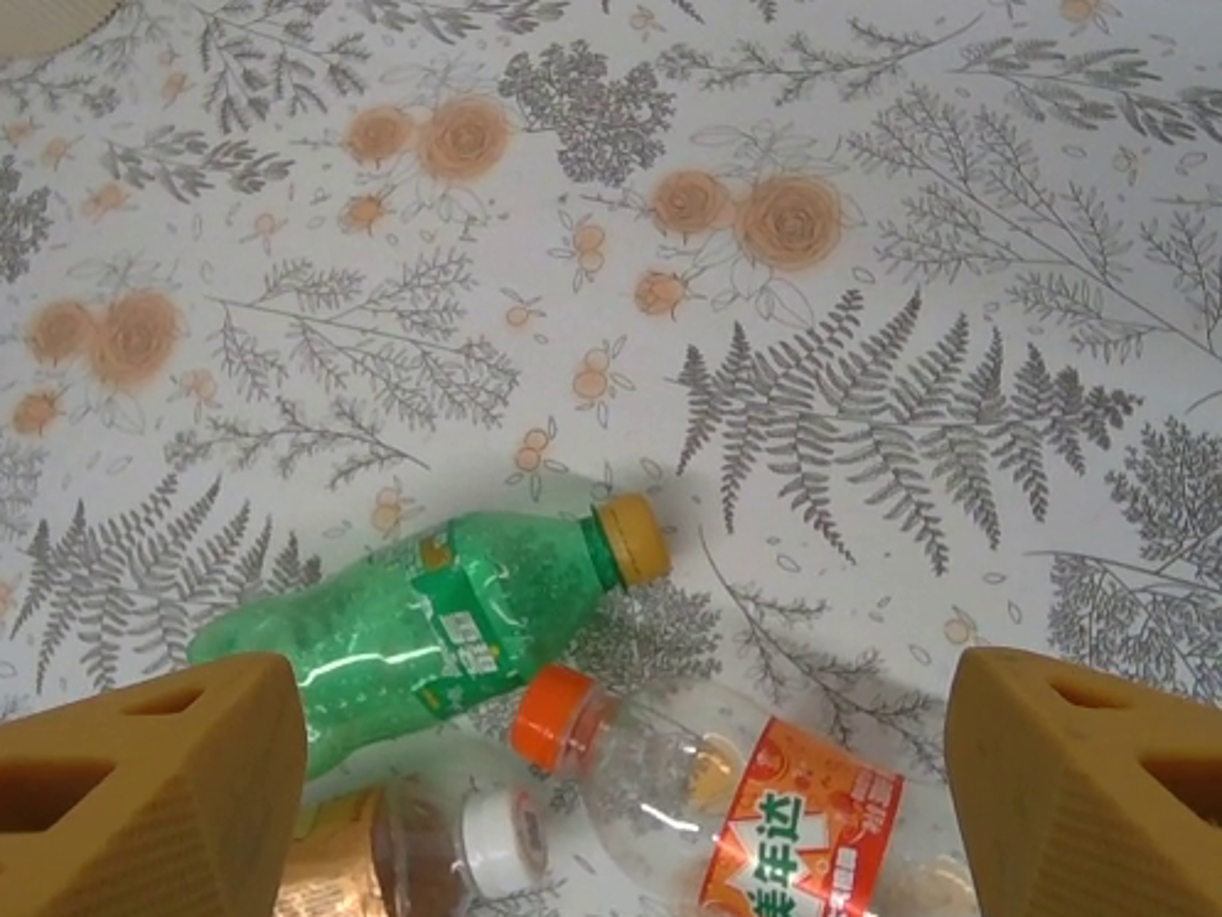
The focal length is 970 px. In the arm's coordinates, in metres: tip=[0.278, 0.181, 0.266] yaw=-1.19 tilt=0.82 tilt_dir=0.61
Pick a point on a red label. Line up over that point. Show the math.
Red label: pixel (800, 834)
Spot straight below the gripper: (808, 688)
Offset right in the image ≈ 0.000 m
Offset up in the image ≈ -0.038 m
Image right, in the arm's axes = (cos(yaw), sin(yaw)) = (cos(-1.19), sin(-1.19)) = (0.372, -0.928)
Image up, in the arm's axes = (-sin(yaw), cos(yaw)) = (0.928, 0.372)
Move = offset right × image right + offset up × image up = 0.000 × (0.372, -0.928) + (-0.038) × (0.928, 0.372) = (-0.035, -0.014) m
Goal = tip + move = (0.278, 0.181) + (-0.035, -0.014) = (0.243, 0.167) m
Distance to move = √((-0.035)² + (-0.014)²) = 0.038 m
Lined up already (within 0.02 m)? 0.038 ≥ 0.02, so no
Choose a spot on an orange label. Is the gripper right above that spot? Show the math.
Orange label: pixel (753, 812)
Spot straight below the gripper: (808, 688)
Offset right in the image ≈ -0.013 m
Offset up in the image ≈ -0.032 m
Image right, in the arm's axes = (cos(yaw), sin(yaw)) = (cos(-1.19), sin(-1.19)) = (0.372, -0.928)
Image up, in the arm's axes = (-sin(yaw), cos(yaw)) = (0.928, 0.372)
Move = offset right × image right + offset up × image up = -0.013 × (0.372, -0.928) + (-0.032) × (0.928, 0.372) = (-0.035, 0.000) m
Goal = tip + move = (0.278, 0.181) + (-0.035, 0.000) = (0.243, 0.181) m
Distance to move = √((-0.035)² + 0.000²) = 0.035 m
Lined up (within 0.02 m)? 0.035 ≥ 0.02, so no
